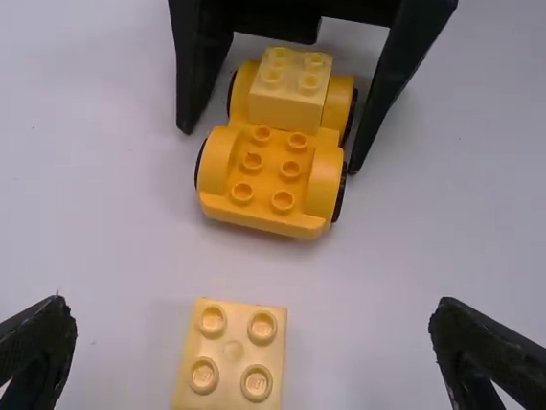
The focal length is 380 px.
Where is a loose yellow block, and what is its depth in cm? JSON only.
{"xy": [232, 357], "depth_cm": 11.5}
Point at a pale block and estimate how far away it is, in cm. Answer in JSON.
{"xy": [289, 94], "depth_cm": 16.0}
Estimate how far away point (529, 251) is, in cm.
15.8
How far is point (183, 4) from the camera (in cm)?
16.9
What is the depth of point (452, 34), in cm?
24.9
